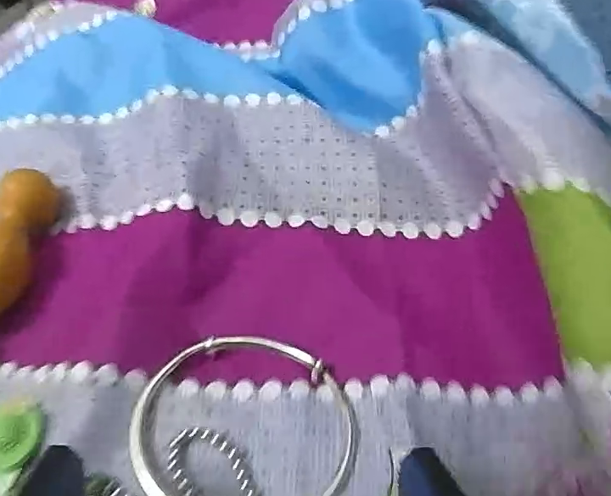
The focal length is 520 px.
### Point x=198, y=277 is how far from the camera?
around 17.6 cm

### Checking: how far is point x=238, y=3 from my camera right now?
around 26.6 cm

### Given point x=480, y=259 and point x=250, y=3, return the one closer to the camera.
point x=480, y=259

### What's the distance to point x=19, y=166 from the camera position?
around 20.2 cm

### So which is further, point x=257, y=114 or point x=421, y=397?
point x=257, y=114

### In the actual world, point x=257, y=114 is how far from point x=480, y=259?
around 10.5 cm

